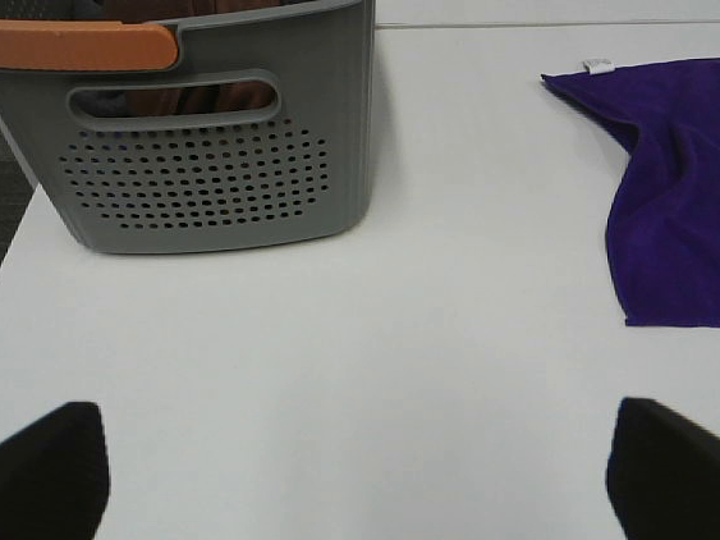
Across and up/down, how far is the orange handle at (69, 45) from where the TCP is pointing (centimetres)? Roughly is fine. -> 15 to the left / 7 up
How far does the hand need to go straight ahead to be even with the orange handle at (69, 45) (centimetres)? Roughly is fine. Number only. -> 25
